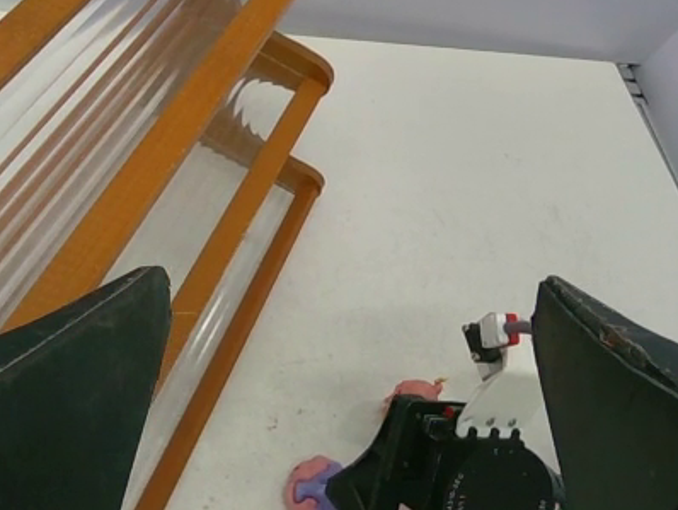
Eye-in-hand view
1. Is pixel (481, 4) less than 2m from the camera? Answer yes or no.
Yes.
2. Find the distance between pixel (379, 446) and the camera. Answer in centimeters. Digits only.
43.6
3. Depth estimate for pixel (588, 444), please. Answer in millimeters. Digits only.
111
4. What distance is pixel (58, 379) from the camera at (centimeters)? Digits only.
10.2
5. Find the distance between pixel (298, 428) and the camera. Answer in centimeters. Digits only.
57.9
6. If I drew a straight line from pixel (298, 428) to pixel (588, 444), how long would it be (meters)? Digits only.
0.488
